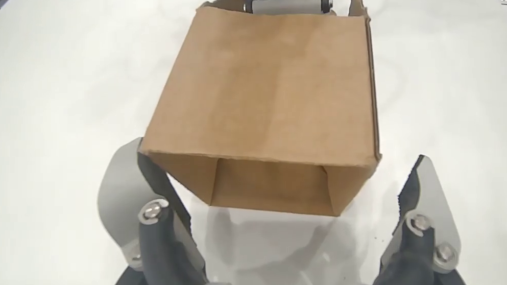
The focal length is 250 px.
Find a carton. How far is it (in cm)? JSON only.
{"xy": [268, 95], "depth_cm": 9.7}
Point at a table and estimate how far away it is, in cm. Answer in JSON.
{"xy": [54, 86], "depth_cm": 20.5}
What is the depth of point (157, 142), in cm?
8.9
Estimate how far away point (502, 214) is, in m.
0.147
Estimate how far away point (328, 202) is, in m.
0.150
